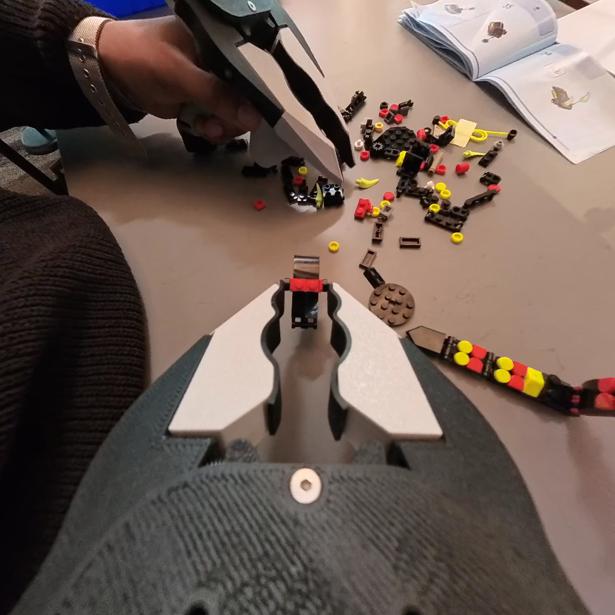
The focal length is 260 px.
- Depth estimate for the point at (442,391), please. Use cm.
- From where the picture was taken, the point at (442,391) is about 7.3 cm away.
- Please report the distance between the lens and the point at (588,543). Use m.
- Seen from the camera, the point at (588,543) lies at a depth of 0.134 m.
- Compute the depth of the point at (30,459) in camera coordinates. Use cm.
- The camera sees the point at (30,459) at a depth of 12.6 cm.
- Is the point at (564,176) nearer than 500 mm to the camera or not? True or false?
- True
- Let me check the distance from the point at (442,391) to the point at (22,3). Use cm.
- As the crow flies, the point at (442,391) to the point at (22,3) is 36.3 cm.
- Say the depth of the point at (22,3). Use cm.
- The camera is separated from the point at (22,3) by 18.6 cm.
